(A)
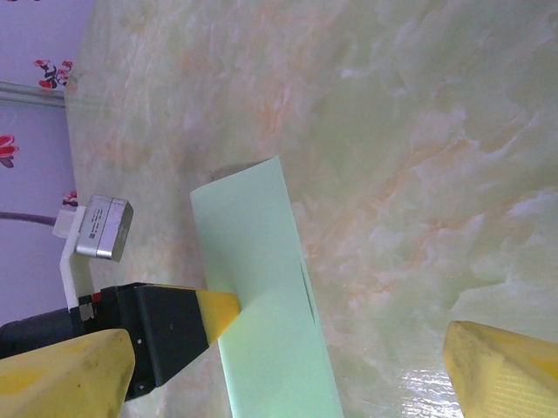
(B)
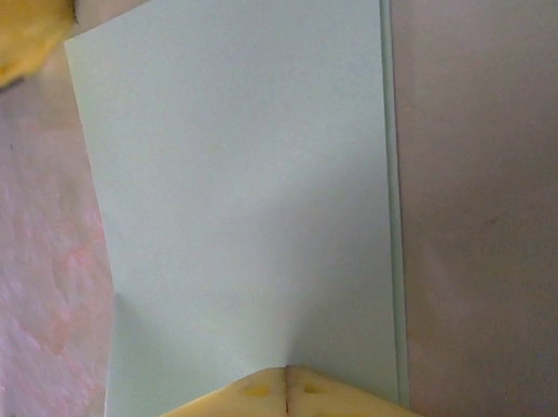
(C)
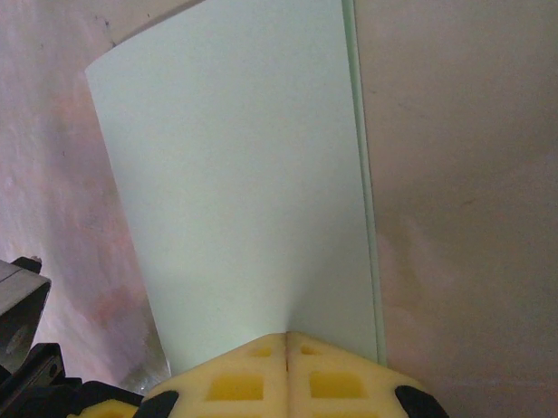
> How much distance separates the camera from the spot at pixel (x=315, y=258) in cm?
About 8.1 cm.
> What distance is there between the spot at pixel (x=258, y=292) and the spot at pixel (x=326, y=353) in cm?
About 2.8 cm.
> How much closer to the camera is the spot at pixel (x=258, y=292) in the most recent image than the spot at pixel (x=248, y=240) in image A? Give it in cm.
16.2 cm.
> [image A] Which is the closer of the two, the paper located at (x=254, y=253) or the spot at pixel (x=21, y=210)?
The paper located at (x=254, y=253).
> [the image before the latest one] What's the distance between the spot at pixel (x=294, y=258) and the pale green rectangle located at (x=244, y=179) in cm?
About 2.0 cm.
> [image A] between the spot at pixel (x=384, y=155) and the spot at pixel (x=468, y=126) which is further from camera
The spot at pixel (x=384, y=155).
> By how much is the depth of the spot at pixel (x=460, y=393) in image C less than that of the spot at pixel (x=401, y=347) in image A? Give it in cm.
10.6 cm.
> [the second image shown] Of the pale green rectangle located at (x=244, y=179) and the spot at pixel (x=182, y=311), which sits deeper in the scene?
The spot at pixel (x=182, y=311).
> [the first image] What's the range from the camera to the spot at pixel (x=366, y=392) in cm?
About 19.0 cm.
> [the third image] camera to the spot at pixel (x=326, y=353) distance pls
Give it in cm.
About 7.6 cm.
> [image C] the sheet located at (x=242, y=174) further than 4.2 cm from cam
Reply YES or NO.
YES.
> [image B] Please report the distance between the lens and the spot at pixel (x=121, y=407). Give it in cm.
About 16.2 cm.
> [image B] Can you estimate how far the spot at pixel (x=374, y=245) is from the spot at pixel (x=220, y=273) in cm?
About 4.4 cm.
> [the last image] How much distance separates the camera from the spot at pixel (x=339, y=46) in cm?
About 6.5 cm.
